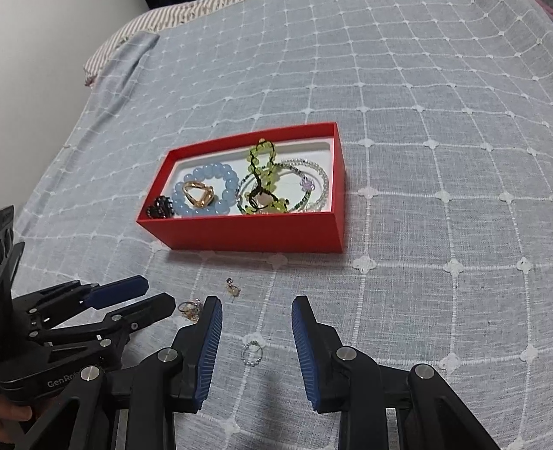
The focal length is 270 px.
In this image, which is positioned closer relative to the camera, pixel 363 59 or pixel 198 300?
pixel 198 300

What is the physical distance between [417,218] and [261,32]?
664 millimetres

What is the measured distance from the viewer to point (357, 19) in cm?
46.1

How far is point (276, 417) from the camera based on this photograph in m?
0.146

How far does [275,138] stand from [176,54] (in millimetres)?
751

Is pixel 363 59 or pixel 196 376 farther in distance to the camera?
pixel 363 59

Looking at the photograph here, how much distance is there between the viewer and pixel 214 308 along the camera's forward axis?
0.347ft

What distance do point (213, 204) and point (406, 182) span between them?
0.178m

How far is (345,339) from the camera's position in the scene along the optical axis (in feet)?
0.542

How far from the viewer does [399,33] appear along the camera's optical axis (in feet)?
1.335

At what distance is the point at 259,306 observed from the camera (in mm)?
203

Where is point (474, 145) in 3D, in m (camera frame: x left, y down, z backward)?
(-0.217, -0.089, -0.219)

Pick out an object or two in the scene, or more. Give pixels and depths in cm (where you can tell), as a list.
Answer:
- small gold earring (232, 285): 21.9 cm
- silver ring (252, 353)
- red box (253, 239): 21.3 cm
- small gold ring (189, 307)

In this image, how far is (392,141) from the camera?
0.259m

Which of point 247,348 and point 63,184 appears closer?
point 247,348

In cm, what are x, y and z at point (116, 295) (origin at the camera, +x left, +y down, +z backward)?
(13.7, 5.9, -19.0)

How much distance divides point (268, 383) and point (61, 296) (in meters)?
0.178

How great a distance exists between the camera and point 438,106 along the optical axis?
10.54 inches
